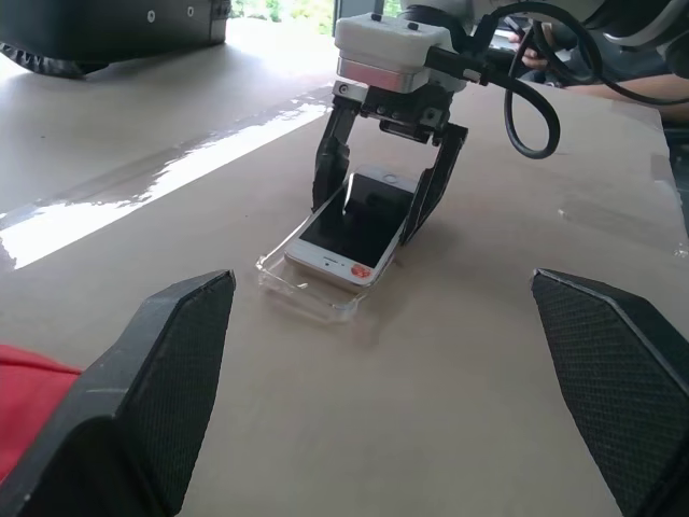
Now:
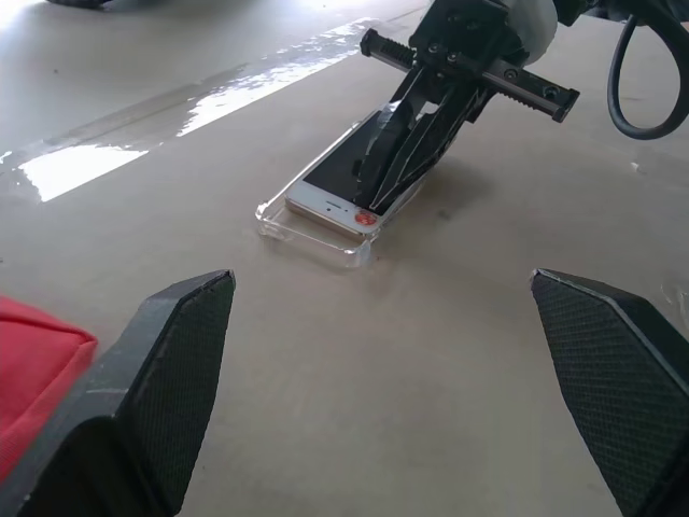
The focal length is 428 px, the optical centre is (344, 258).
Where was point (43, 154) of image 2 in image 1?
[34, 215]
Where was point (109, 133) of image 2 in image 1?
[97, 194]
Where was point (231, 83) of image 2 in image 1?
[208, 146]
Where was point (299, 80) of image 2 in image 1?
[270, 142]
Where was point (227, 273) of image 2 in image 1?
on the gripper
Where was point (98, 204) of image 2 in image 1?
[91, 259]
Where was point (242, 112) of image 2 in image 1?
[219, 172]
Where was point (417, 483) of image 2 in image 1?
[386, 487]
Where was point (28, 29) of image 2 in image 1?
[14, 99]
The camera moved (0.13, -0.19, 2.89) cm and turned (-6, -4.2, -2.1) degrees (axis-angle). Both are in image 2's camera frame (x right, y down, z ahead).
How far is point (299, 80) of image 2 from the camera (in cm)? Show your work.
Same point in image 1: (270, 142)
Lens distortion: small
Without the rotation = (270, 142) rotated by (6, 4.2, 2.1) degrees = (305, 92)
Disparity in y = 92 - 80 = 12 px
Pixels from centre = 92 - 258 = -166 px
Depth = (focal length * move down - pixels from centre * move ahead) / disparity = (428 * (-0.19) - (-166) * 2.89) / 12 = (-81.32 - (-479.74)) / 12 = 398.42 / 12 = 33.2 cm
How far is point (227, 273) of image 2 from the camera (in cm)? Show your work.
Same point in image 1: it moves with the camera, so can't triangulate
Depth by eye ≈ 9.9 cm
